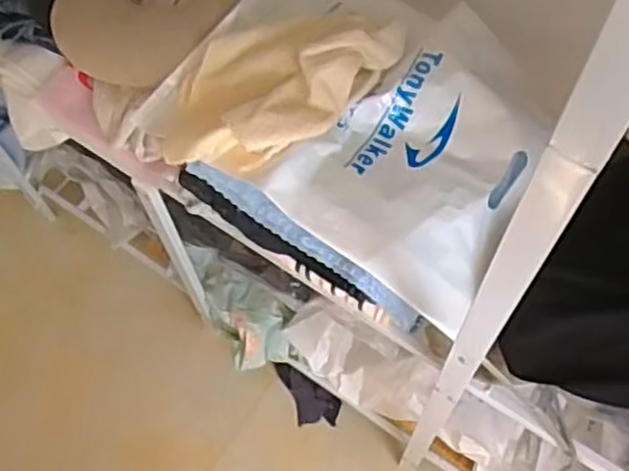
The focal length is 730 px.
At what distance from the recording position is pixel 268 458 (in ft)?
4.324

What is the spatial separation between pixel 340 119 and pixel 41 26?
1.450 ft

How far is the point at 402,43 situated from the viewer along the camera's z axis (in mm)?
861

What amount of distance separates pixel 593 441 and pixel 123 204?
89.8 centimetres

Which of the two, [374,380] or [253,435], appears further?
[253,435]

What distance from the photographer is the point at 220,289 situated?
126.2 centimetres

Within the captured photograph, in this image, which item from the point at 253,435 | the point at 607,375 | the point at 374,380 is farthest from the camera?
the point at 253,435

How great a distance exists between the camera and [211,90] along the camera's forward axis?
2.761ft

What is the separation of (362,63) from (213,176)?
0.212m

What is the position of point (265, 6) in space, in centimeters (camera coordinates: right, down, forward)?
(-5.8, -27.3, 88.3)

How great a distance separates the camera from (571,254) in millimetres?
797

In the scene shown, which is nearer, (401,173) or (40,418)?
(401,173)

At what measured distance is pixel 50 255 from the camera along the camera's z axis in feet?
5.110

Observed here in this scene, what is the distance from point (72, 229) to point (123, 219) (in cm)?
24.1

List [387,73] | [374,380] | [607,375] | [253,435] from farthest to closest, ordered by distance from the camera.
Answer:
[253,435]
[374,380]
[387,73]
[607,375]

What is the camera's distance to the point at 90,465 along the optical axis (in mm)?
1379

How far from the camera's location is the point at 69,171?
1409 millimetres

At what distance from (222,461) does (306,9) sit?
82.3cm

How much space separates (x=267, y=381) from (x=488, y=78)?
0.749m

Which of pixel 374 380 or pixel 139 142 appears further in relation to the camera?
pixel 374 380

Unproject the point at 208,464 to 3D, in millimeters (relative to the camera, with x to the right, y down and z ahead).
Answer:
(-193, 419, 1333)

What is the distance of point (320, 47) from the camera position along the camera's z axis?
807mm

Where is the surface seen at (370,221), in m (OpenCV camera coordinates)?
(0.061, -0.015, 0.793)
